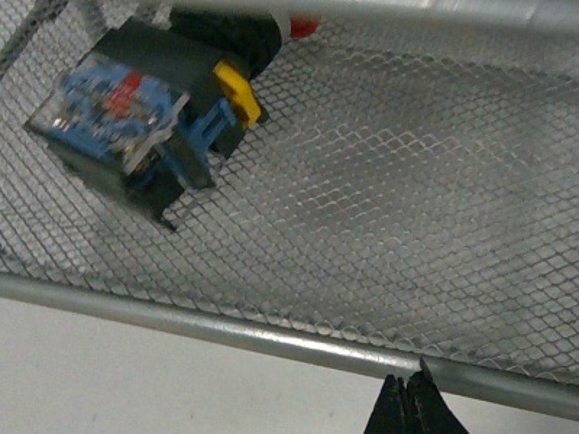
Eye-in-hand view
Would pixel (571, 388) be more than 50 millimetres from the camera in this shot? yes
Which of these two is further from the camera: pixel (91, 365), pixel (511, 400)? pixel (91, 365)
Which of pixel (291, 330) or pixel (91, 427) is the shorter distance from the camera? pixel (291, 330)
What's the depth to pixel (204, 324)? 121 millimetres
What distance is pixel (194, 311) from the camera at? 124 millimetres
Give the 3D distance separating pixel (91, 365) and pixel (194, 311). 121 millimetres
